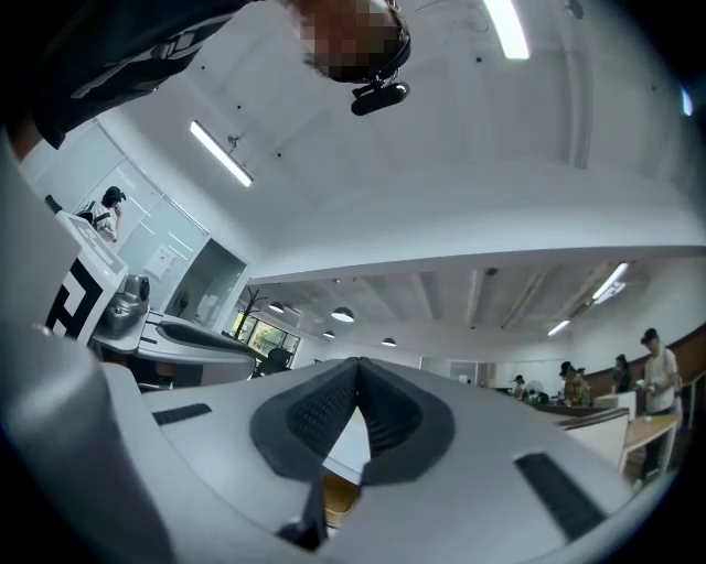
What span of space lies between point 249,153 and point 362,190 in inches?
77.61

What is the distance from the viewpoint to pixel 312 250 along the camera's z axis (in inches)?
89.36

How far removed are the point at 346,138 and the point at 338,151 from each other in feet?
0.802

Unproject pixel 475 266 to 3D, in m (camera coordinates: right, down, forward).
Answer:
(1.003, -0.097, 1.189)

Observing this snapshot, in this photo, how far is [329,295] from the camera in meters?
4.763

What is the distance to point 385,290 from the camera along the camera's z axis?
4.251 m

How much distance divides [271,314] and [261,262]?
2816 mm

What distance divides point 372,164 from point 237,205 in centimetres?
251.4

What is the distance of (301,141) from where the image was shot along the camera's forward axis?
6.683 feet

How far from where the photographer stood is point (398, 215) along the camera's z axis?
1.804 m

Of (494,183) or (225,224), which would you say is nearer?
(494,183)

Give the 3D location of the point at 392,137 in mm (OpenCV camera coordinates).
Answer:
(493, -1842, 1756)

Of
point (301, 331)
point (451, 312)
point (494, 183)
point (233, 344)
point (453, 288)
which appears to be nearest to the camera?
point (233, 344)

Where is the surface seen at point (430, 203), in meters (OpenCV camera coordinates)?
(0.850, -0.832, 1.662)

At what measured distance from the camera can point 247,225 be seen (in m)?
2.814

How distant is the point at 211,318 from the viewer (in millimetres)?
2380

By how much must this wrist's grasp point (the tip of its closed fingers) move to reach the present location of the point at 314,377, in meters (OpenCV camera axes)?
(-0.012, -0.004, -0.034)

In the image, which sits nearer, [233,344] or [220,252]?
[233,344]

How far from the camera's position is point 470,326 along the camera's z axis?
4.344 metres

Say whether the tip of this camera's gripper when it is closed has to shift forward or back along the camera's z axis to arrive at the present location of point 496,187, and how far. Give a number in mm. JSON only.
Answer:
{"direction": "forward", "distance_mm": 1197}

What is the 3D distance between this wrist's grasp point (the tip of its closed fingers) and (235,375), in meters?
0.095

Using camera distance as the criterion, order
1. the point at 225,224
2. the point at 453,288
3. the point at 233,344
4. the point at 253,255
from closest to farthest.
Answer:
the point at 233,344, the point at 225,224, the point at 253,255, the point at 453,288

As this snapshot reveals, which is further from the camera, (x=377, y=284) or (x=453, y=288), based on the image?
(x=377, y=284)

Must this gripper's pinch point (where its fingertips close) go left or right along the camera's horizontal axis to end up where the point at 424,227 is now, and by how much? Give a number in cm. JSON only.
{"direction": "right", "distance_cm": 69.1}

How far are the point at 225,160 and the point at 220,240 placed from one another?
1504 millimetres

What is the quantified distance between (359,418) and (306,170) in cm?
320.9

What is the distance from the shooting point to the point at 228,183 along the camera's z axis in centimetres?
232.6
